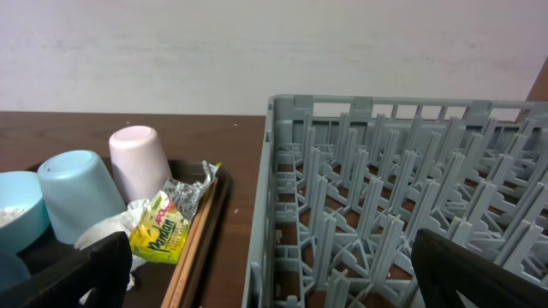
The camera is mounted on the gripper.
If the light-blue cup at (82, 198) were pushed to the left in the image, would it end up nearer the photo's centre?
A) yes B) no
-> B
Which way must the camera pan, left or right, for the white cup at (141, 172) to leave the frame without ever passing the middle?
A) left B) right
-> B
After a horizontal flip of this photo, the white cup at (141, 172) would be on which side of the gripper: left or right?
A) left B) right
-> B
